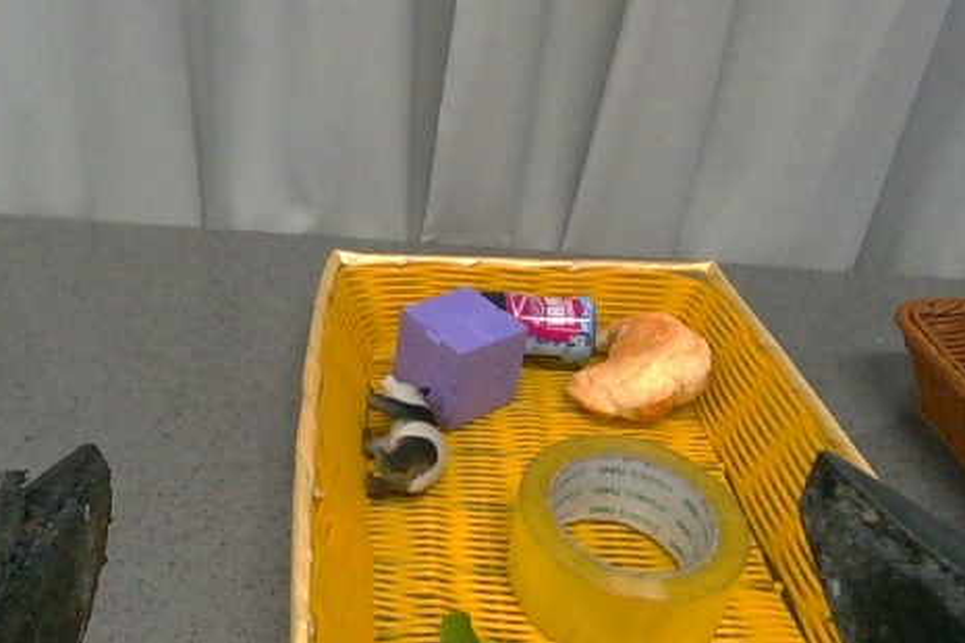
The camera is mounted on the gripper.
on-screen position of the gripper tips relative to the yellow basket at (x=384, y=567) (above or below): above
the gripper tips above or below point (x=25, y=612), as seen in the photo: above
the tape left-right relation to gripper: right
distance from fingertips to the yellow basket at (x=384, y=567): 34.6 centimetres
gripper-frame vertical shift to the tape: 23.2 centimetres down
